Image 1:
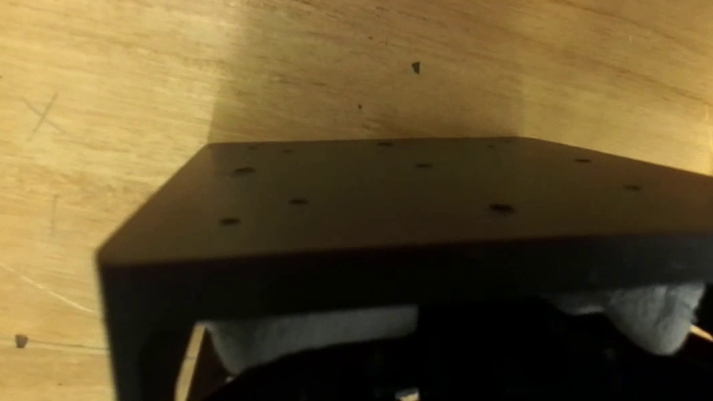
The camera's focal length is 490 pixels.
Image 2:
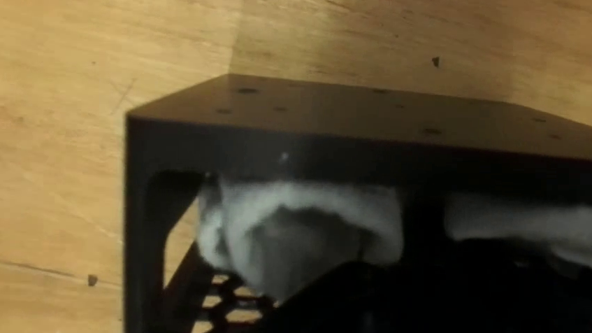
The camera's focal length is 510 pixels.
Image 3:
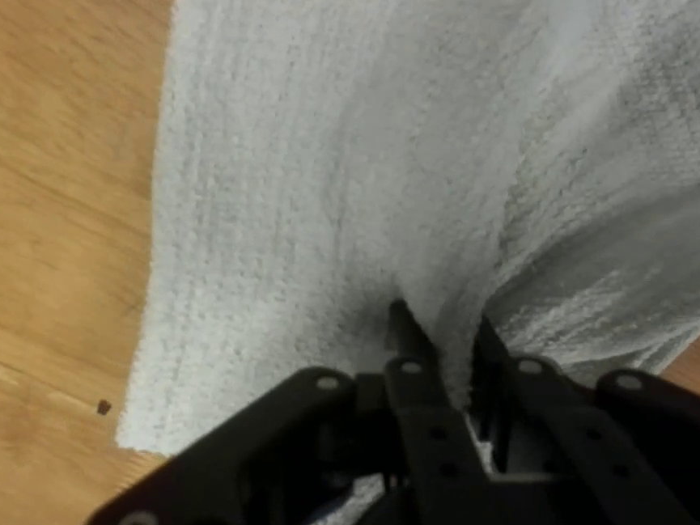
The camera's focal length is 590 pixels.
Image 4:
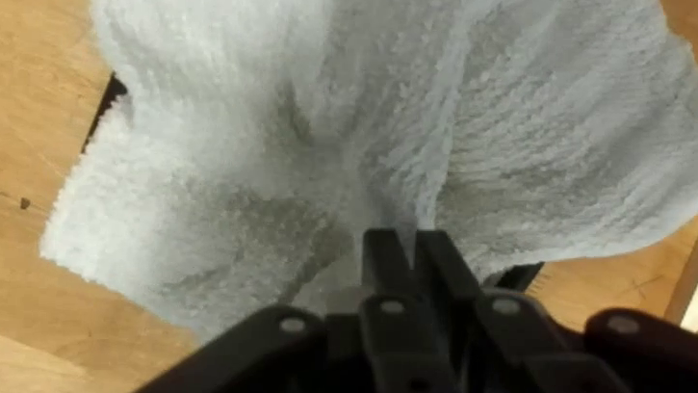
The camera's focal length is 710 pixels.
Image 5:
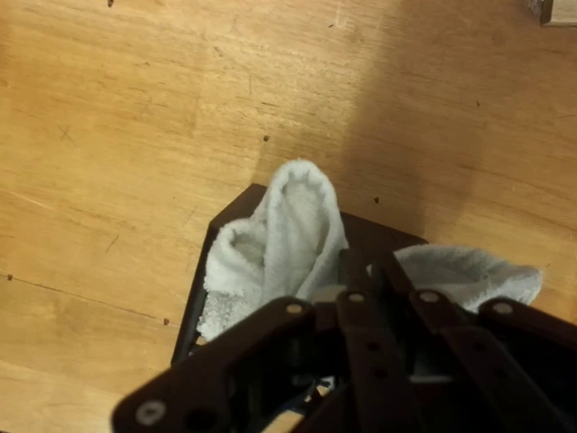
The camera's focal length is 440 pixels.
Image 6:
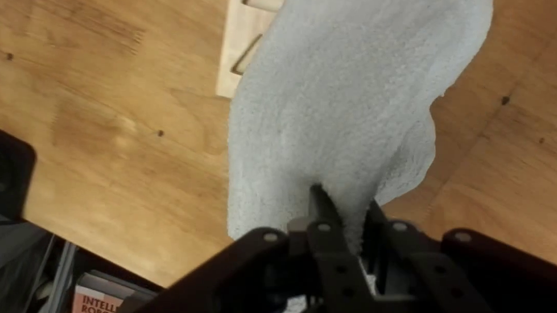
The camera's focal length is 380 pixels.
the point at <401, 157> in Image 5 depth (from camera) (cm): 32
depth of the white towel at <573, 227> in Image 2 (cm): 11
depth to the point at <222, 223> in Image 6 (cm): 34
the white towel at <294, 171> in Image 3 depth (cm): 16
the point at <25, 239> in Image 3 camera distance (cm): 18
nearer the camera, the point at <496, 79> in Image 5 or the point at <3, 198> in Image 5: point at <496, 79> in Image 5
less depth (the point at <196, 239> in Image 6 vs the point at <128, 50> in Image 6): point at <128, 50> in Image 6
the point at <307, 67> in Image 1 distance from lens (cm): 19
